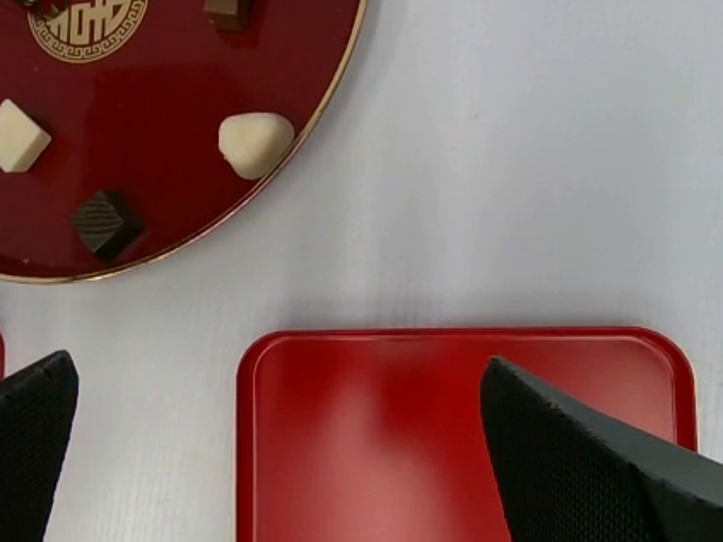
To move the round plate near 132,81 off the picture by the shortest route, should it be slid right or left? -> left
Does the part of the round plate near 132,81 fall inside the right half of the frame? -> no
